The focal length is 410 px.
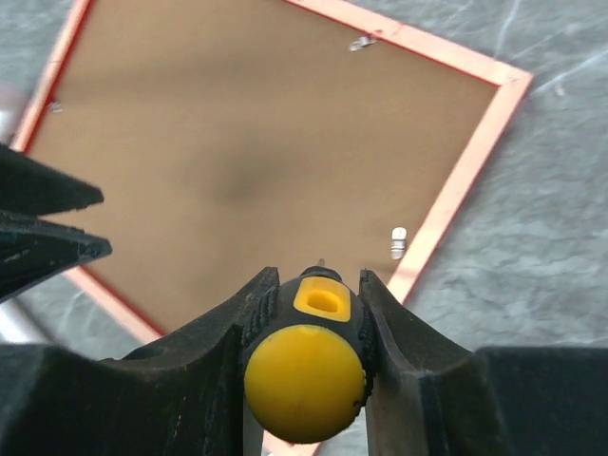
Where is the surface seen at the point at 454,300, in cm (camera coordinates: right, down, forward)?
(11.0, 5.3, 29.3)

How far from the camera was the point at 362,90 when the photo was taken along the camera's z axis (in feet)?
1.044

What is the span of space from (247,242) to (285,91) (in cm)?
13.0

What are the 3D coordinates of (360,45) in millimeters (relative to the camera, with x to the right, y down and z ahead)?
(45, -144, 321)

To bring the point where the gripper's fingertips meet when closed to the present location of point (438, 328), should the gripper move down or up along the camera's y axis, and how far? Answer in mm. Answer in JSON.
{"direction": "down", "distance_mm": 56}

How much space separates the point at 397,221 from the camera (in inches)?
11.87

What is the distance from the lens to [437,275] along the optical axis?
11.75 inches

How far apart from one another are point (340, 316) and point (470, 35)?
11.11 inches

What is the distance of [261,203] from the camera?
34.9 cm

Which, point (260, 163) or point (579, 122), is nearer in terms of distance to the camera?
point (579, 122)

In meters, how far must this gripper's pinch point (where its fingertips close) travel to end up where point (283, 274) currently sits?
0.190

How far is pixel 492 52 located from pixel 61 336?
0.484 metres

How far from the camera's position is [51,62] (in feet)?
1.490

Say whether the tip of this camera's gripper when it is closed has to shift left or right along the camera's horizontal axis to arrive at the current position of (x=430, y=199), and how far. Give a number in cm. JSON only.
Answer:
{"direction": "right", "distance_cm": 8.7}

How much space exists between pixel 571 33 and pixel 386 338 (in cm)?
29.8

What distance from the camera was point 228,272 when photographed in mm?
358

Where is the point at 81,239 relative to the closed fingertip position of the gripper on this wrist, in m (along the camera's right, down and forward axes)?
(-0.130, -0.011, 0.090)

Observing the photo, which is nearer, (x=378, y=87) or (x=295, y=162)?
(x=378, y=87)

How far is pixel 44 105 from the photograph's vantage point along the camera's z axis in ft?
1.506

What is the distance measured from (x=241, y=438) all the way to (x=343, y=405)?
0.026 metres

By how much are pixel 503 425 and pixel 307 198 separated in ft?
1.001

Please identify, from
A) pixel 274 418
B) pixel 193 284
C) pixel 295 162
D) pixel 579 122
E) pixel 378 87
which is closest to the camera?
pixel 274 418

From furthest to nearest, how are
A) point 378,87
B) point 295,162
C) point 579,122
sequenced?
1. point 295,162
2. point 378,87
3. point 579,122

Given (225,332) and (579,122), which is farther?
(579,122)

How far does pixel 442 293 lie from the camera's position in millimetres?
296

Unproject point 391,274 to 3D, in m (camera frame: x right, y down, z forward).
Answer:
(0.065, 0.034, 0.301)

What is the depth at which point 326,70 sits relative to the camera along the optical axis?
332 mm
